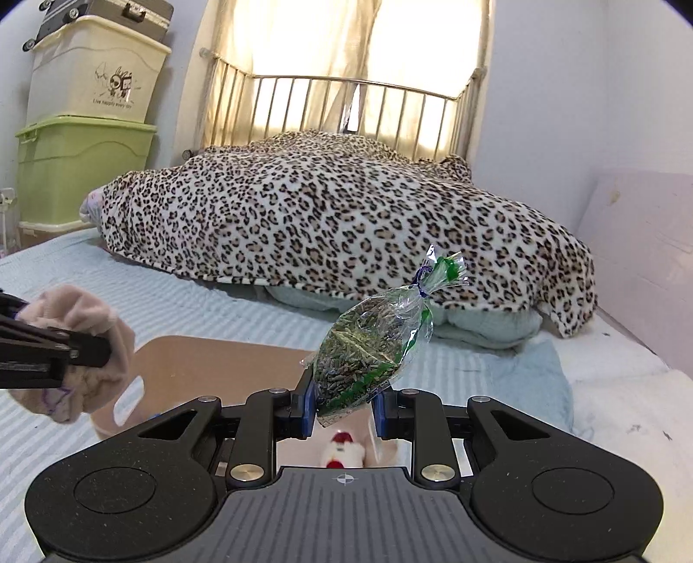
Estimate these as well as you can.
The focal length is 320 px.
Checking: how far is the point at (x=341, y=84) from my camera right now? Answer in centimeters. 171.2 cm from the camera.
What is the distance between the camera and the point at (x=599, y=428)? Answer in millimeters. Around 399 mm.
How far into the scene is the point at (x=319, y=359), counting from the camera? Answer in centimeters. That's 12.5 cm.
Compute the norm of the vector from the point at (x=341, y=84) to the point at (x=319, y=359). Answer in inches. About 83.7 in.
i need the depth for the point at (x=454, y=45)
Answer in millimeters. That's 1449 mm.
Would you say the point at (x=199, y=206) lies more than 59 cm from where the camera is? yep
